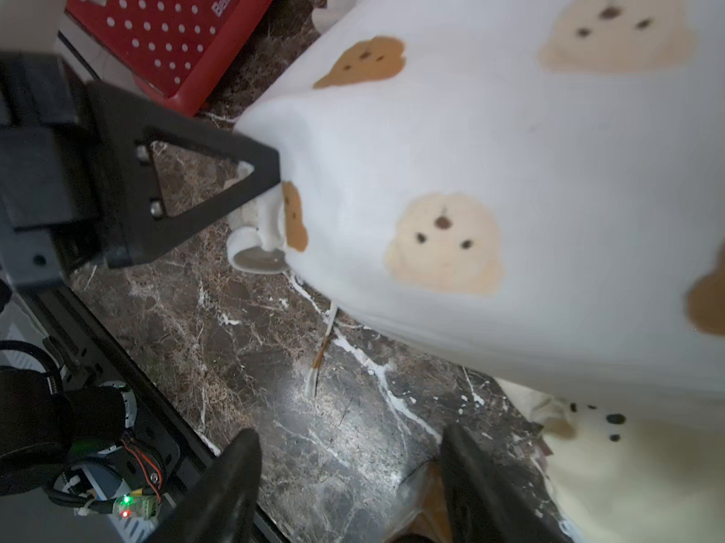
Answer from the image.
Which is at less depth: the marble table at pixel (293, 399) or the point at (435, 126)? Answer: The point at (435, 126).
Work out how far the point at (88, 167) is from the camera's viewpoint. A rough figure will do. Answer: 4 in.
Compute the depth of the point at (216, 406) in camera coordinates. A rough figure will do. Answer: 12 in.
